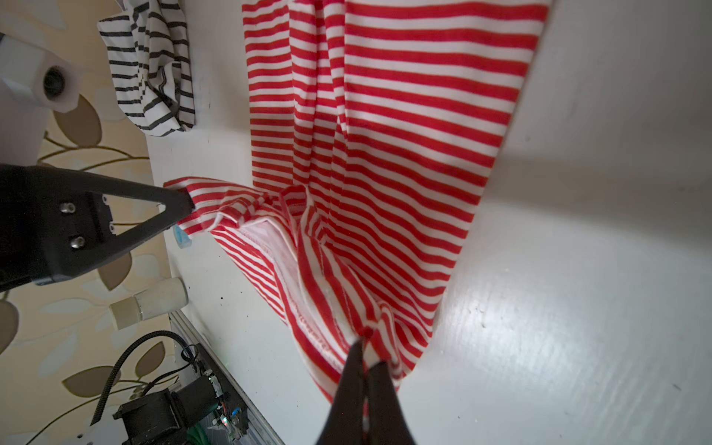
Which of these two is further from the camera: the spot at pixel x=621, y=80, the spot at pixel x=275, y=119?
the spot at pixel x=275, y=119

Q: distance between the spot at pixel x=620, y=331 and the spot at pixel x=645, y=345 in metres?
approx. 0.008 metres

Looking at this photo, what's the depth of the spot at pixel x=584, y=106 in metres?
approx. 0.101 metres

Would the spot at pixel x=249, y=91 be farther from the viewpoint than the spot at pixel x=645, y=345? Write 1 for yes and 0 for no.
1

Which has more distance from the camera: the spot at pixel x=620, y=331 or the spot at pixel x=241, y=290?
the spot at pixel x=241, y=290

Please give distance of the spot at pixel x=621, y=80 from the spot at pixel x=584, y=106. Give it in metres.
approx. 0.012 metres

